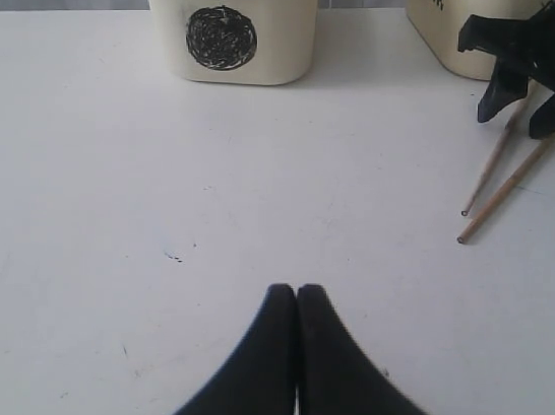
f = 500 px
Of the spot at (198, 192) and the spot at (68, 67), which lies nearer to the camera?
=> The spot at (198, 192)
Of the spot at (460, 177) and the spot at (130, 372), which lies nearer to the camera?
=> The spot at (130, 372)
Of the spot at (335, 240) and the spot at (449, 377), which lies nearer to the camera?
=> The spot at (449, 377)
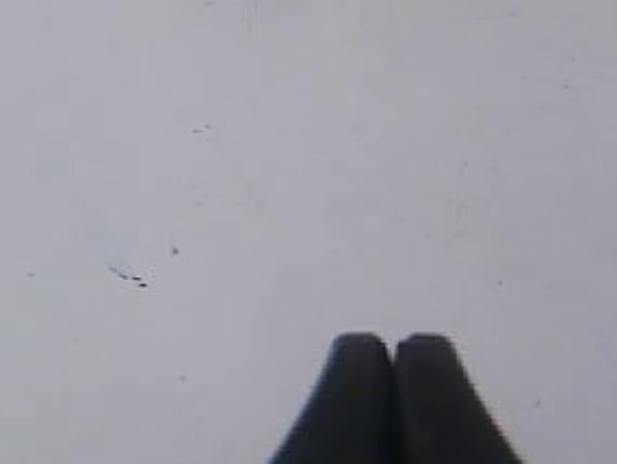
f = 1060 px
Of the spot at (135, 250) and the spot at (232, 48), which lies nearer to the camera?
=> The spot at (135, 250)
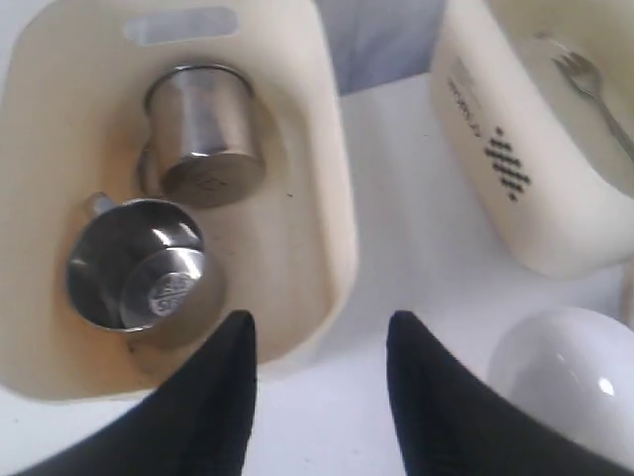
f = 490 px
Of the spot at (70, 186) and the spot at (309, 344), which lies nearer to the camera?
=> The spot at (309, 344)
